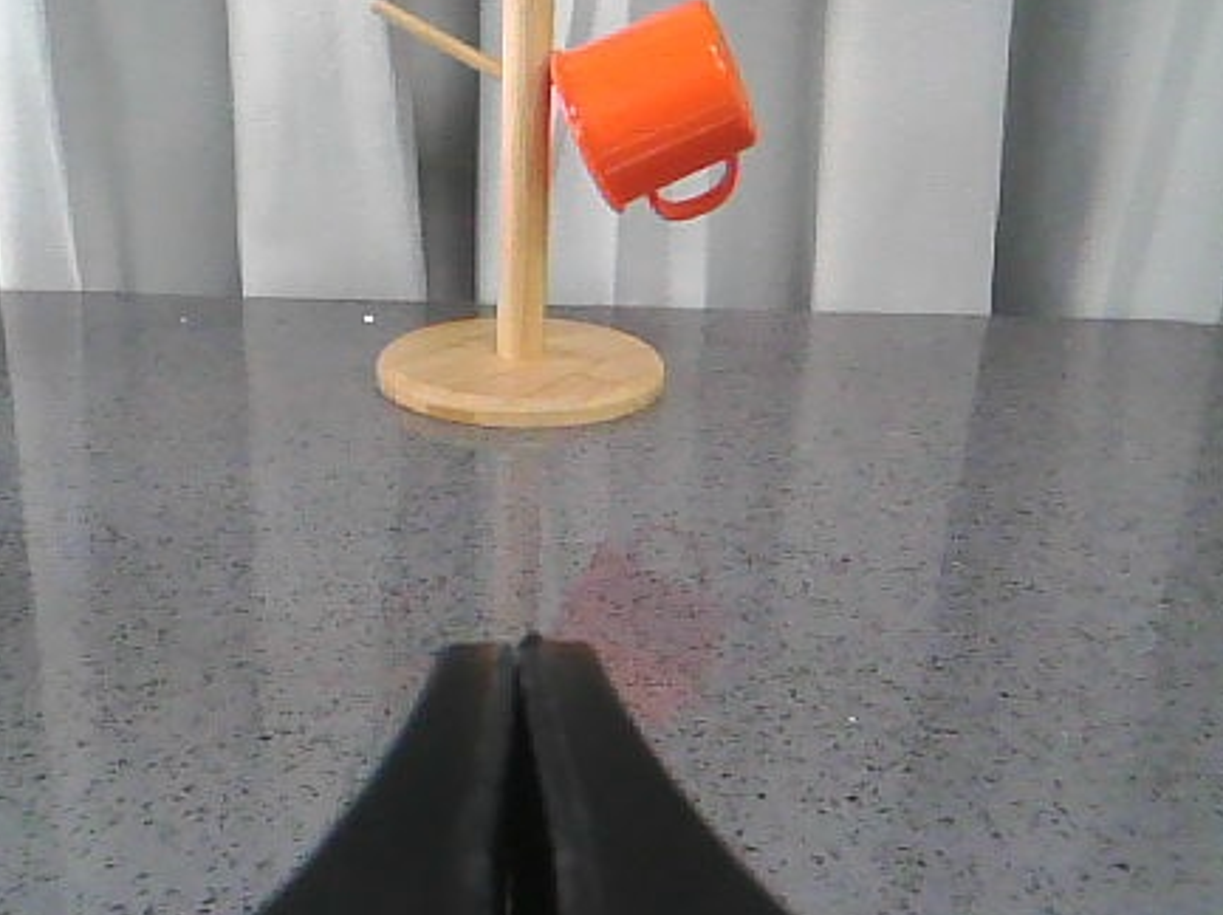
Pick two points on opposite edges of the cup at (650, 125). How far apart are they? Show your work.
Actual size ≈ 6.8 cm
Edge pixels: (583, 152), (743, 89)
Size in the image = √((743 − 583)² + (152 − 89)²) = 172 px
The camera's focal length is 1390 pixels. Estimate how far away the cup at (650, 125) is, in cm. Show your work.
Depth = focal length × actual size / size in the image = 1390 × 6.8 / 172 = 55.0 cm
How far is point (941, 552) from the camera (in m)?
0.47
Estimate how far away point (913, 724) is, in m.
0.37
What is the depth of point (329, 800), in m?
0.33
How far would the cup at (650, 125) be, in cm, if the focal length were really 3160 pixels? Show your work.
Depth = focal length × actual size / size in the image = 3160 × 6.8 / 172 = 124.9 cm
